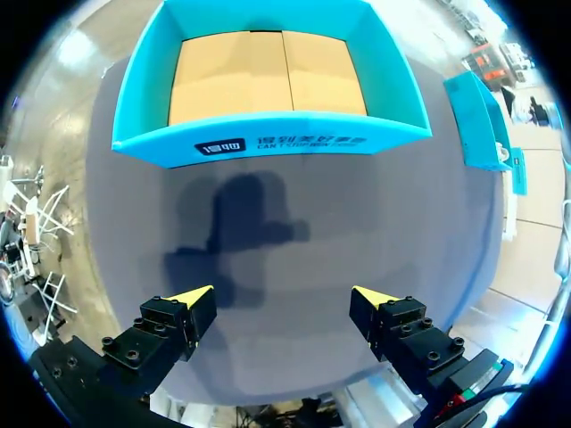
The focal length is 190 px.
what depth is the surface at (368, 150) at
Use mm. 277
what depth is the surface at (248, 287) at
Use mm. 299
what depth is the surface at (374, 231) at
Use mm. 325
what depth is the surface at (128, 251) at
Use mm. 257
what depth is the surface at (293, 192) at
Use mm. 293
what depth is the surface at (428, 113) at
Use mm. 326
